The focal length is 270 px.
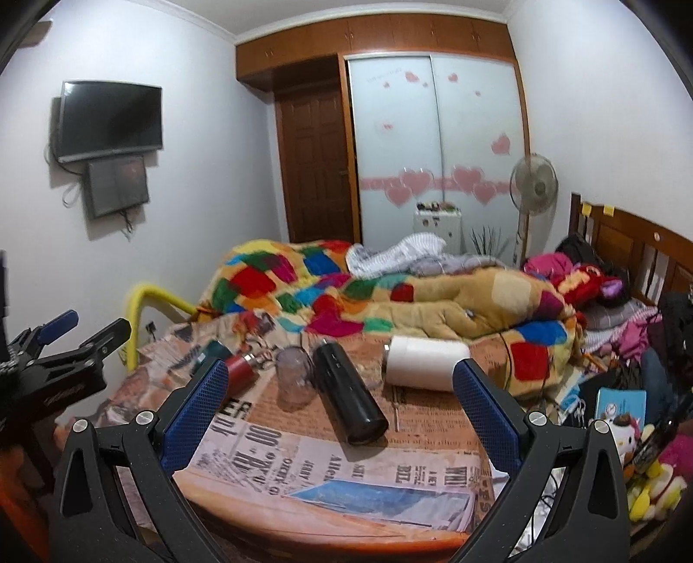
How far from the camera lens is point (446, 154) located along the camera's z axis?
185.6cm

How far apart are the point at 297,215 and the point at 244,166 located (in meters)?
0.930

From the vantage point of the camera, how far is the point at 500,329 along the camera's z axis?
64.8 centimetres

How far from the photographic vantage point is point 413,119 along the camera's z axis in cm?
180.7

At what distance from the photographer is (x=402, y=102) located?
69.43 inches

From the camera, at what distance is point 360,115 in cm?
189.2

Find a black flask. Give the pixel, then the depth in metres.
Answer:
(349, 392), 0.366 metres

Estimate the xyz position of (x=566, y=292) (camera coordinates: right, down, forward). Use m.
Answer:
(0.861, 0.023, 0.737)

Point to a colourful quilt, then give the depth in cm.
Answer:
(347, 286), 98.9 cm

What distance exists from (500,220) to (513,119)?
3.015ft

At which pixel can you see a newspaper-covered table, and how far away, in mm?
(329, 455), 329 mm

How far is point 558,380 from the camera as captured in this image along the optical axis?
1.639ft

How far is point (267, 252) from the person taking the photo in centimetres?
110.9

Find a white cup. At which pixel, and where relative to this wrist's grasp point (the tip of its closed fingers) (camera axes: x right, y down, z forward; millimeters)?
(427,363), offset (135, 81, 255)

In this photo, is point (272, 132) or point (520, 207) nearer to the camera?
point (520, 207)

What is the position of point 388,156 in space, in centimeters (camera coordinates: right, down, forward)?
(40.9, -106.9, 199.0)

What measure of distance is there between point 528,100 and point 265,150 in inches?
105.74

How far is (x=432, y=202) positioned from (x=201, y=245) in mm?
1781

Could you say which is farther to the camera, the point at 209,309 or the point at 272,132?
the point at 272,132

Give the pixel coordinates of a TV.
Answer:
[111, 119]

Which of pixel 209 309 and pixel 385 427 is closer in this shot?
pixel 385 427

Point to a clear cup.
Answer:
(295, 378)

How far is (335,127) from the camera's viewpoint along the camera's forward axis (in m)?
2.514
